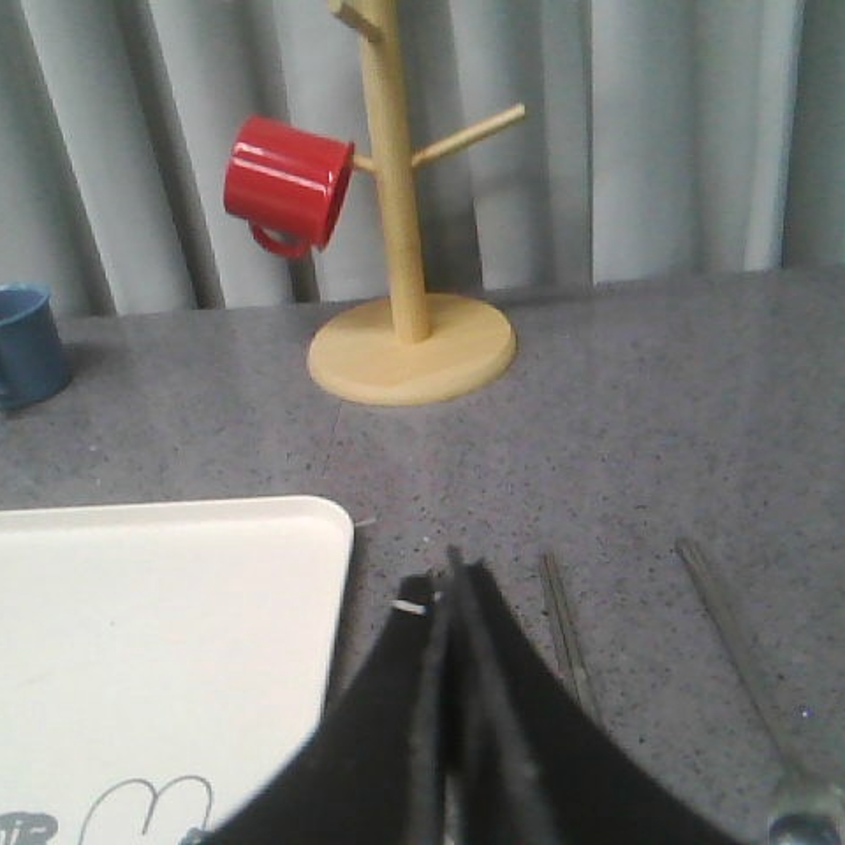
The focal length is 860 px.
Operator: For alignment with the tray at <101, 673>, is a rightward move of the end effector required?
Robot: no
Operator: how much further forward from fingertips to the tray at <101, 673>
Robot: about 8.9 in
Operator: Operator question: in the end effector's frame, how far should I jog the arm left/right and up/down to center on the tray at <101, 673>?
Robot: left 6.1 in, down 7.1 in
